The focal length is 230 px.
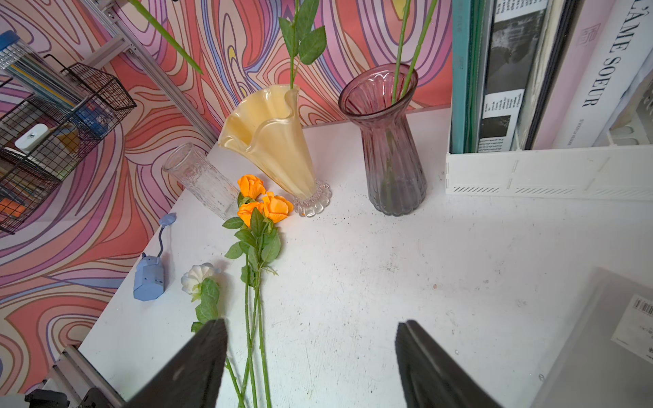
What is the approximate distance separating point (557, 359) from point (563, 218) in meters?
0.17

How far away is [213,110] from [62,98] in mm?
401

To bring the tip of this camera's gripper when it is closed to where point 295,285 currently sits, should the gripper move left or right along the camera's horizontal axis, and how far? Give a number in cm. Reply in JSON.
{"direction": "left", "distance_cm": 3.8}

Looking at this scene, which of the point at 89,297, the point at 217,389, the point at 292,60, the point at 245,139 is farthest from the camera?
the point at 89,297

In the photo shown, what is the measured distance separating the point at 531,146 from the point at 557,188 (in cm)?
7.9

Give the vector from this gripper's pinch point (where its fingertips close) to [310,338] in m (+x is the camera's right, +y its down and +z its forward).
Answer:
(-0.010, 0.152, 0.273)

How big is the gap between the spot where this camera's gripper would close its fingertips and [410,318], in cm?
28.9

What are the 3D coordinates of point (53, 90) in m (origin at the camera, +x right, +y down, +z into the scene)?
(-0.553, -0.223, 0.481)

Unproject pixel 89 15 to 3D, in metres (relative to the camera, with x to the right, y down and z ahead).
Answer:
(-0.612, -0.477, 0.618)

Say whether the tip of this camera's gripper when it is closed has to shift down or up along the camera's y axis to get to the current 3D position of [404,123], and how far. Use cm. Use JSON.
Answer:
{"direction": "up", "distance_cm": 15.1}

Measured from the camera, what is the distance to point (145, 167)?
2.466ft

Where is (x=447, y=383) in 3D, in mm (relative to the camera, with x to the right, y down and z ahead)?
(33, 41, 56)

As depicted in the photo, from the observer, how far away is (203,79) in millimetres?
740

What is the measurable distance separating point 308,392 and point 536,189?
16.98 inches

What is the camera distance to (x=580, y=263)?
0.29m

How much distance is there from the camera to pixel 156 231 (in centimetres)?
73.1

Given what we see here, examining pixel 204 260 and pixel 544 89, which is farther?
pixel 204 260

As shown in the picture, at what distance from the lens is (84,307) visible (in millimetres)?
630

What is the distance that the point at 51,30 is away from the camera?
0.56 m

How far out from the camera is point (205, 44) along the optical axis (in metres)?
0.64

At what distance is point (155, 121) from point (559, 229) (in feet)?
3.37

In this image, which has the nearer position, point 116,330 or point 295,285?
point 295,285

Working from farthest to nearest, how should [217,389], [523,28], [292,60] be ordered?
[292,60], [523,28], [217,389]

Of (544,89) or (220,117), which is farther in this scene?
(220,117)

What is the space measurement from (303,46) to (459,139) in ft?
0.83

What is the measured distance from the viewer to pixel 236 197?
1.917ft

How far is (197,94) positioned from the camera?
79.8 cm
